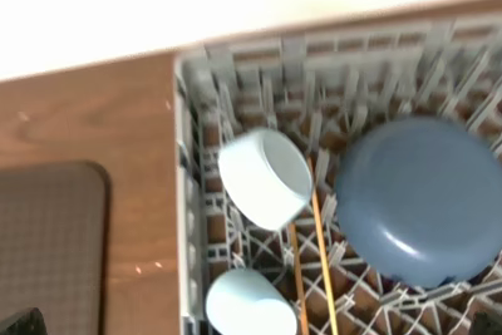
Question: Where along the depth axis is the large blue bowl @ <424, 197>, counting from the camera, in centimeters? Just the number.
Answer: 41.8

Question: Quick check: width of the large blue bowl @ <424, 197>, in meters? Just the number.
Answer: 0.181

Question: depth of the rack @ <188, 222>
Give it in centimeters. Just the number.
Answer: 43.6

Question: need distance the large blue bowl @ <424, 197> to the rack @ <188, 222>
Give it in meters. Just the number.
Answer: 0.248

